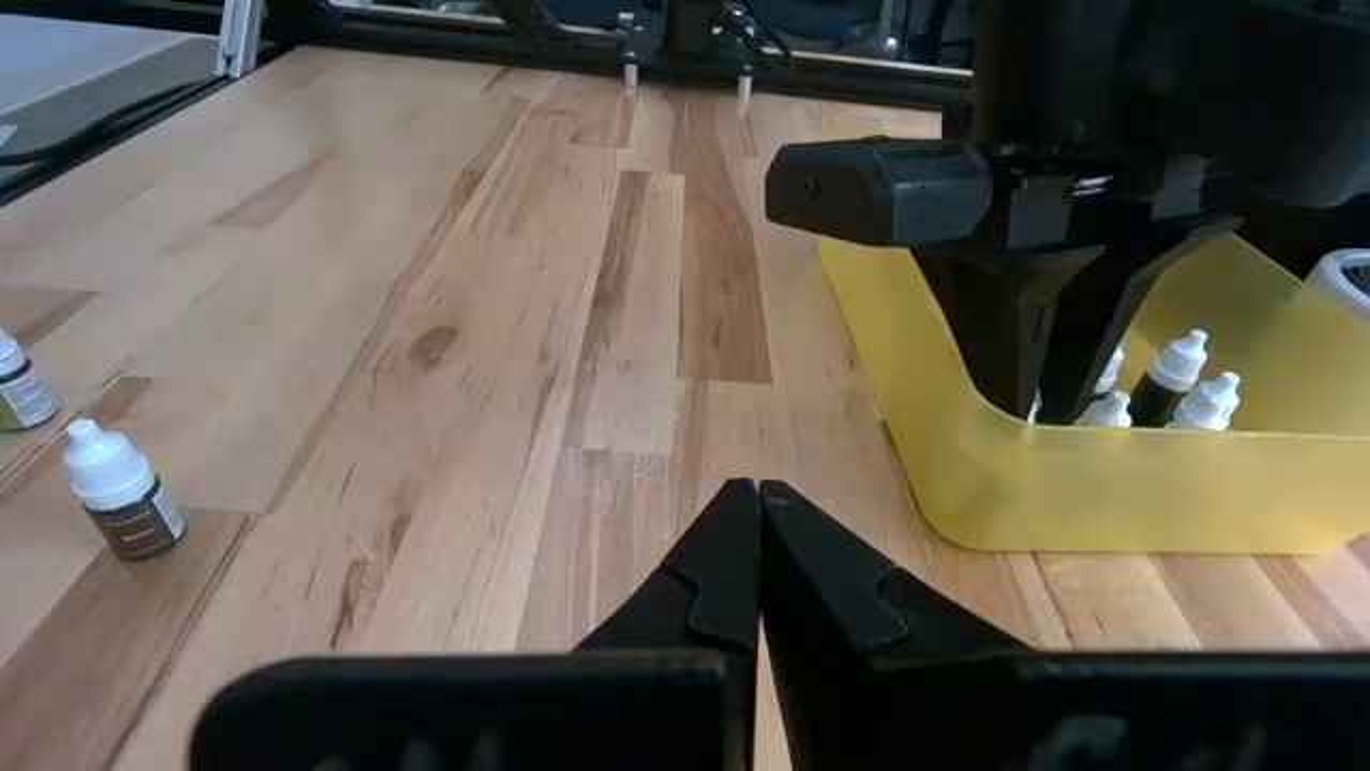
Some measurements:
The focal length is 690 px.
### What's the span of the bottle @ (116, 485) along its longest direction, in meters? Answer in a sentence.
End to end, the bottle @ (116, 485) spans about 0.047 m.

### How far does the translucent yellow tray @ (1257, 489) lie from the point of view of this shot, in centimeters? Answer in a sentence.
The translucent yellow tray @ (1257, 489) appears at a camera distance of 23.3 cm.

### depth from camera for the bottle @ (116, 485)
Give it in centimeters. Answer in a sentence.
The bottle @ (116, 485) is at a depth of 19.5 cm.

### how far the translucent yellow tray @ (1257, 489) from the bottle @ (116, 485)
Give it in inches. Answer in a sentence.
The straight-line distance between the translucent yellow tray @ (1257, 489) and the bottle @ (116, 485) is 14.1 in.

